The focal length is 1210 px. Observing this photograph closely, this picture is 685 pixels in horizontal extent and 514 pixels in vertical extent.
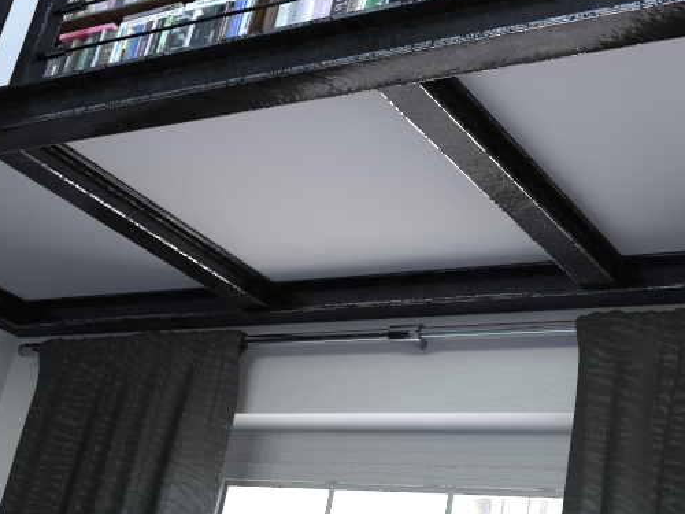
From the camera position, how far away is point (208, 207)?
2571 millimetres

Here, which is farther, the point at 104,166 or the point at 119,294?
the point at 119,294

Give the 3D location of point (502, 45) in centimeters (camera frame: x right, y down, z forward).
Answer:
(22, -29, 165)

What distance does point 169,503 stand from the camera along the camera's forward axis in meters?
2.75

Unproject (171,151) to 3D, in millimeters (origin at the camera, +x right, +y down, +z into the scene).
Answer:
(-327, -203, 2354)

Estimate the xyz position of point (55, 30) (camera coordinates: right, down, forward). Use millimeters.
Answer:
(-548, -434, 2349)

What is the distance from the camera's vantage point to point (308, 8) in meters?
2.96

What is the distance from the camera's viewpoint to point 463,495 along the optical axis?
8.62 ft

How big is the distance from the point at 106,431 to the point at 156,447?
19 centimetres

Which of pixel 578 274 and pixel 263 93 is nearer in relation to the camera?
pixel 263 93

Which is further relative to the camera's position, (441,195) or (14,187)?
(14,187)

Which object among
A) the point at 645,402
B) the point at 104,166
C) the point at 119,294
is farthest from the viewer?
the point at 119,294

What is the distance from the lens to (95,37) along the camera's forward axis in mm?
3455

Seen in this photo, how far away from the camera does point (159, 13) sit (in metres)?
3.31

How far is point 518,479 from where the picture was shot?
2547 millimetres

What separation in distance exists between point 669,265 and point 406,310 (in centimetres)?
61

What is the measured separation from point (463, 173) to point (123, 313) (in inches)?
55.8

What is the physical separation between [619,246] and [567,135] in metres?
0.44

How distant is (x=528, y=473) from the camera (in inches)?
100.0

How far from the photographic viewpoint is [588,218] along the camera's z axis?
89.4 inches

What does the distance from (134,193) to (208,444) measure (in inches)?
24.3

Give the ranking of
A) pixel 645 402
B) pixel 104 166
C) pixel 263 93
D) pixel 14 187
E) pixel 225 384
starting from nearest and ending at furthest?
pixel 263 93, pixel 645 402, pixel 104 166, pixel 14 187, pixel 225 384

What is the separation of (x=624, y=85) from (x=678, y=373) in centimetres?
63
